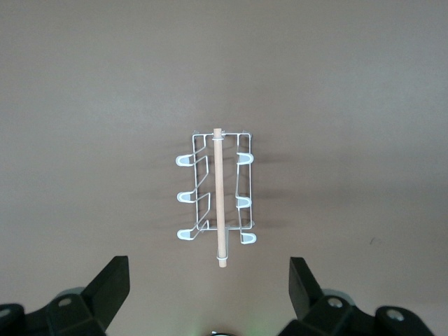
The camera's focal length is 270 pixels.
The approach-axis offset between the TCP and the cup holder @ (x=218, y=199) is 0.310 m.
